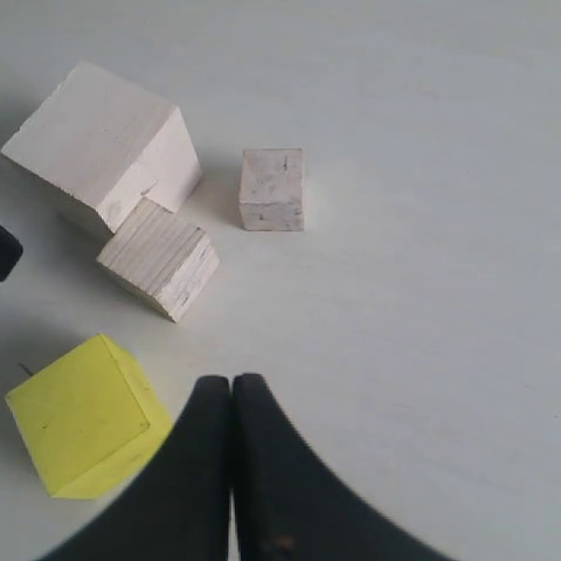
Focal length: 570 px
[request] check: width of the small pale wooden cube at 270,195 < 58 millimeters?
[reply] yes
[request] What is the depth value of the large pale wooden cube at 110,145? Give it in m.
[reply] about 0.338 meters
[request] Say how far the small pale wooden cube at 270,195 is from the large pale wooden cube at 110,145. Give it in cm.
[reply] about 10.0 centimeters
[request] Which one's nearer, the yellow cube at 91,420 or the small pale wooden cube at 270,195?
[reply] the yellow cube
